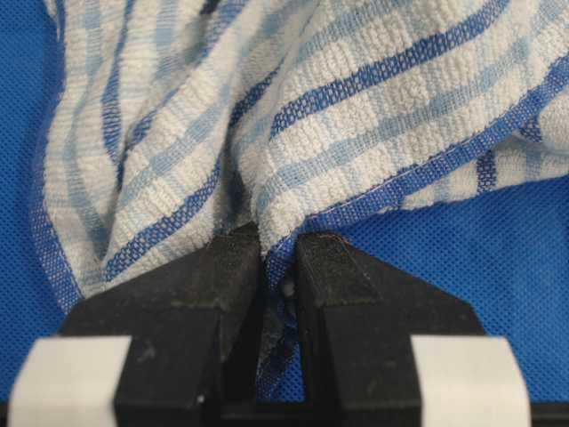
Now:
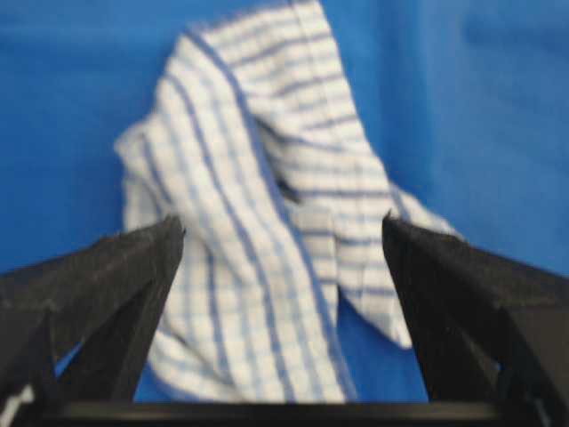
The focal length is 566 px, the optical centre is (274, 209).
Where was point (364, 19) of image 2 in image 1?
out of view
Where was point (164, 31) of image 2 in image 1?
out of view
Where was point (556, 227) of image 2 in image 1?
out of view
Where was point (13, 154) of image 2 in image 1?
out of view
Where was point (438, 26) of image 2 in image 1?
out of view
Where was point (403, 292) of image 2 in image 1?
on the gripper
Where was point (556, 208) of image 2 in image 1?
out of view
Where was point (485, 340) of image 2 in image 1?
on the gripper
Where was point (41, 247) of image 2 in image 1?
out of view
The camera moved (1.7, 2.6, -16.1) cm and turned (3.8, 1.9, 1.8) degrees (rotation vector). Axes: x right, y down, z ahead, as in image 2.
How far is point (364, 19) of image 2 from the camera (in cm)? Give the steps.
In image 1: out of view, so can't triangulate
Depth by eye: about 37.2 cm
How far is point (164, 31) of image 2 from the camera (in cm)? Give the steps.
In image 1: out of view, so can't triangulate
Depth by eye: about 35.5 cm
